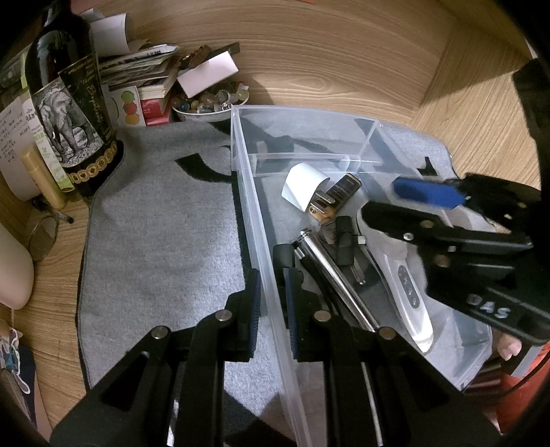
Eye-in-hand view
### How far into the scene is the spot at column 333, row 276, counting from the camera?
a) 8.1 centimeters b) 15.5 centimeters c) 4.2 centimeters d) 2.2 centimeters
b

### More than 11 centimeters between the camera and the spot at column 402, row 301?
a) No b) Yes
b

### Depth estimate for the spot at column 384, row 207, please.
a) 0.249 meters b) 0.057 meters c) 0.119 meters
c

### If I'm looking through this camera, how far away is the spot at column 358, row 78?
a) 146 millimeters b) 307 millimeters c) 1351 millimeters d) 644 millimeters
b

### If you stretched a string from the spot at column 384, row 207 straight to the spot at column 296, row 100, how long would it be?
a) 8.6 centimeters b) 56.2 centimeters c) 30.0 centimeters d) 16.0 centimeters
c

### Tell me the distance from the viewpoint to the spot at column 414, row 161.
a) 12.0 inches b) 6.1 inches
a

